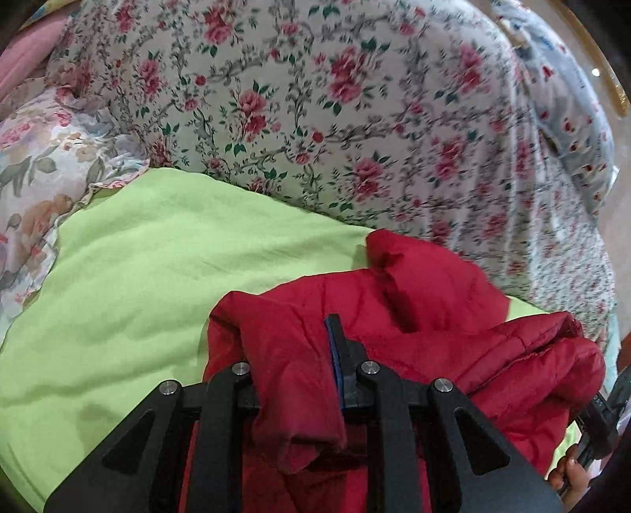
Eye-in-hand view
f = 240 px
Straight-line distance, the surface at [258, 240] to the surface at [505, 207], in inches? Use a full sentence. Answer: The direct distance between the surface at [258, 240] and the surface at [505, 207] works out to 13.3 in.
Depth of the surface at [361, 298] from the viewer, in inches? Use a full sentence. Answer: The estimated depth of the surface at [361, 298] from the camera is 8.4 in.
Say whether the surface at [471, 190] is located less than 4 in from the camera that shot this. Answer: nope
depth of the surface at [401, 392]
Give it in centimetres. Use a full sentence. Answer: The range from the camera to the surface at [401, 392] is 6.5 cm.
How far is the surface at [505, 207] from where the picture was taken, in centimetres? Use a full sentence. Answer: The distance between the lens and the surface at [505, 207] is 25.4 cm.
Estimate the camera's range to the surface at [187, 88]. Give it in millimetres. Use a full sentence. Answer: Measured from the camera, the surface at [187, 88] is 197 mm away.
